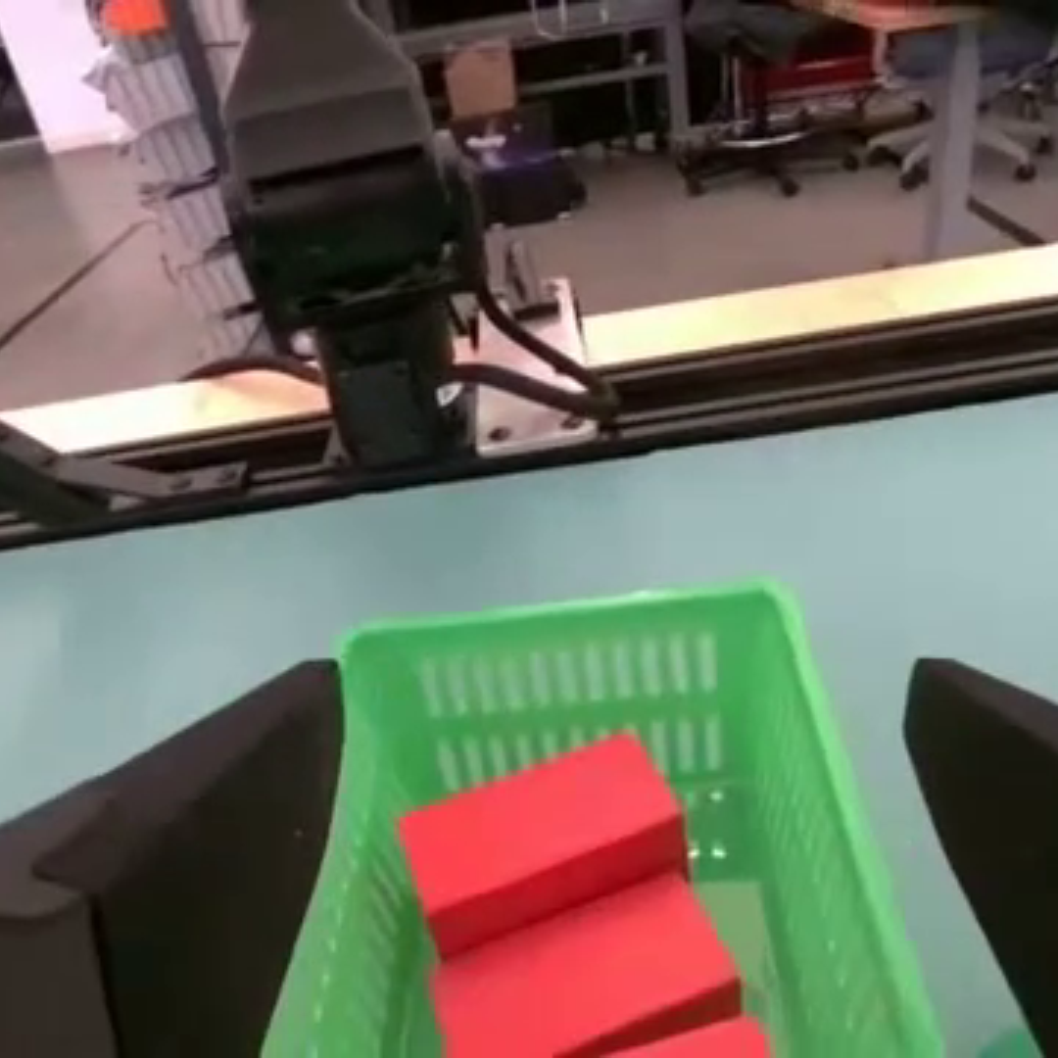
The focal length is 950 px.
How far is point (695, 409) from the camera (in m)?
0.392
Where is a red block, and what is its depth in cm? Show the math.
Position in the image: (545, 839)
Edges: (415, 887), (673, 798)
Span in pixels = √((673 − 415)² + (887 − 798)²) = 273 px
Actual span ≈ 5.5 cm
Depth = focal length × actual span / span in pixels = 950 × 5.5 / 273 = 19.1 cm
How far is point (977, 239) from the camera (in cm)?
277.7
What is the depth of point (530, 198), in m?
3.625
